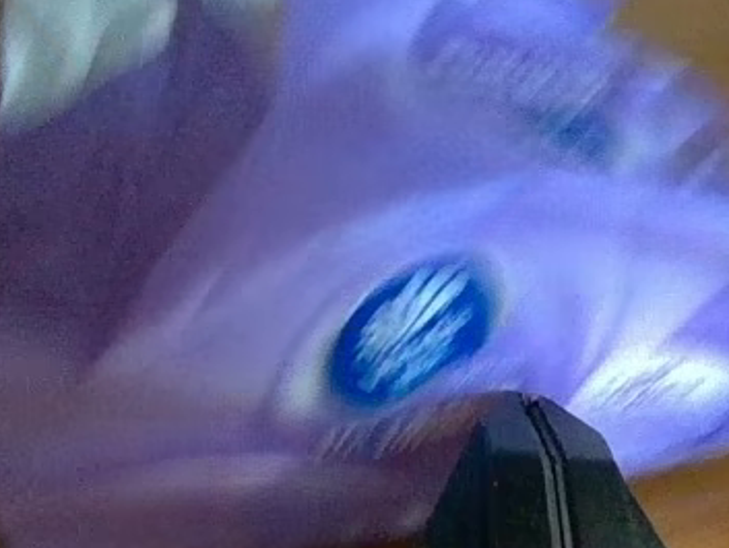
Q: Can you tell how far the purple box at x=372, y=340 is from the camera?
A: around 10.2cm
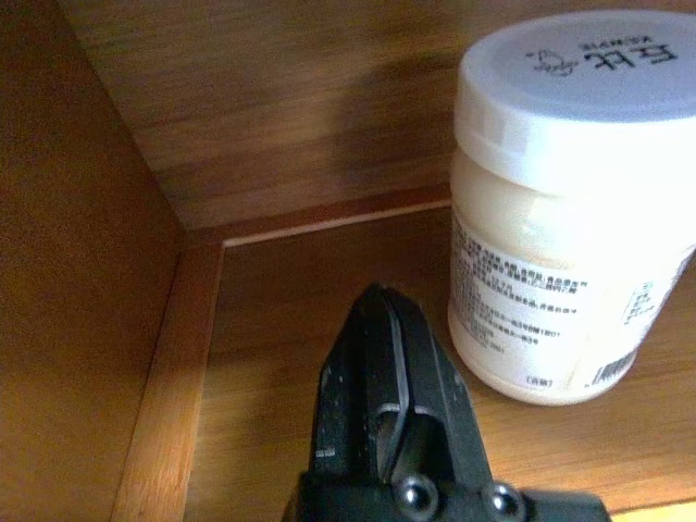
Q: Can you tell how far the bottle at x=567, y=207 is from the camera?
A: around 8.7cm
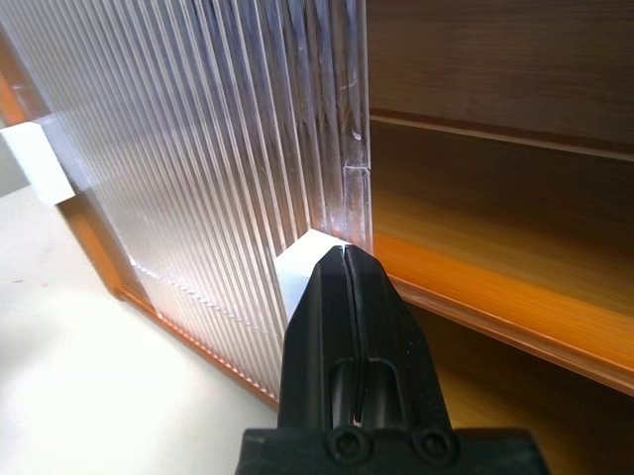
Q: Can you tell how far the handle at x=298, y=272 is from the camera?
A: around 11.9cm
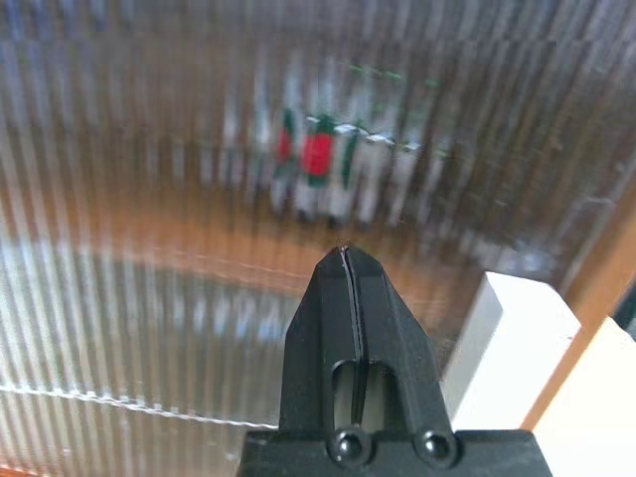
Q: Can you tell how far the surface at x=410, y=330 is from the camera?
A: around 7.6cm
